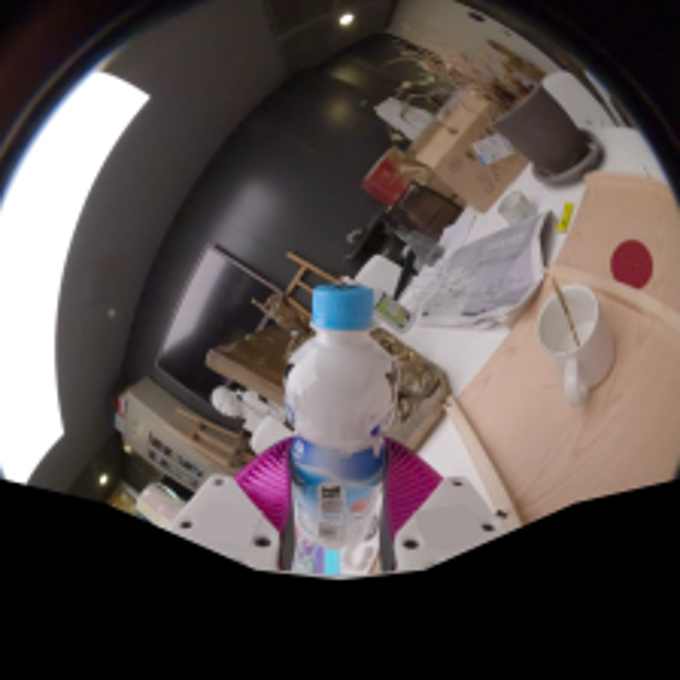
From the camera's point of view, how much farther is the spot at pixel (226, 380) than the white table at (459, 353)? Answer in meters. Just the number.
Answer:
2.08
Depth order question: does the spot at pixel (450, 268) come after the spot at pixel (183, 238) going away from the camera?
Answer:
No.
What distance is the spot at pixel (217, 156) from the camera at? Answer in meters. Just the number.
Answer:
1.98
distance camera the spot at pixel (204, 253)
Answer in meters. Just the number.
Answer:
2.19
How far is the spot at pixel (566, 317) from where the picture was taken? Answer in meters. Just the number.
Answer:
0.21
At what distance from the camera does the spot at pixel (487, 141) appear? Answer in meters. Just the number.
Answer:
0.51
Any idea how far the white table at (459, 353) is from the spot at pixel (217, 156)? Answer in meters. Just the number.
Answer:
2.84
